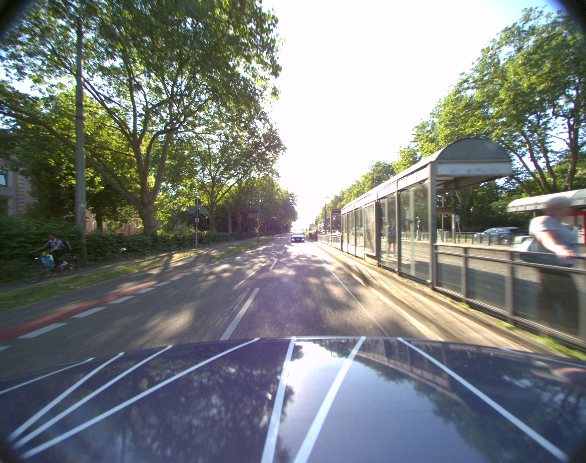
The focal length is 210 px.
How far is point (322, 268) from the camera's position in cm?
888

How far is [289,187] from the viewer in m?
67.3

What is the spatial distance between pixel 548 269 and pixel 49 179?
92.2ft

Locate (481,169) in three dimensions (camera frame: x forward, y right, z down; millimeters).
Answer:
(4067, 3702, -1274)

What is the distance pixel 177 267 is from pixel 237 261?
305cm

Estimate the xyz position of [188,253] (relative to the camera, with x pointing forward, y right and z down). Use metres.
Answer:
(14.86, -7.60, 1.43)

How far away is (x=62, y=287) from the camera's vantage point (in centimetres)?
641

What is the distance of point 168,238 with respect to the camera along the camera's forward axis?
15.2 metres

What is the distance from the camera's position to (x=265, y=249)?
19411mm

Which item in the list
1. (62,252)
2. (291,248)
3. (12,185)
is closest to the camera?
(62,252)

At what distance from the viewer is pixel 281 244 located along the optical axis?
2464cm

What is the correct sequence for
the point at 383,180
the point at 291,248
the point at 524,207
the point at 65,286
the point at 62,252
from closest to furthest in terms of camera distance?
the point at 65,286 → the point at 62,252 → the point at 524,207 → the point at 291,248 → the point at 383,180

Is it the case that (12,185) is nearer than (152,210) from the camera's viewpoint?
No

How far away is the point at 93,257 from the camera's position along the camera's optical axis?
9.74 metres

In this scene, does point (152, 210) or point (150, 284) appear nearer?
point (150, 284)

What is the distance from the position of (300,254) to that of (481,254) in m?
11.3

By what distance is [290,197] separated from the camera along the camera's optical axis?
5958cm

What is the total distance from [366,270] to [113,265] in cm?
1210

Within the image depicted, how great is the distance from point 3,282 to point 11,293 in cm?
164

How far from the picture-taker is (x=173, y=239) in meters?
15.8

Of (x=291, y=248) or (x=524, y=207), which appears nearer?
(x=524, y=207)

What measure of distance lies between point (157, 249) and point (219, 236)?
11.1 m

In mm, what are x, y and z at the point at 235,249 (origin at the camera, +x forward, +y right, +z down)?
(17470, -5012, 1329)
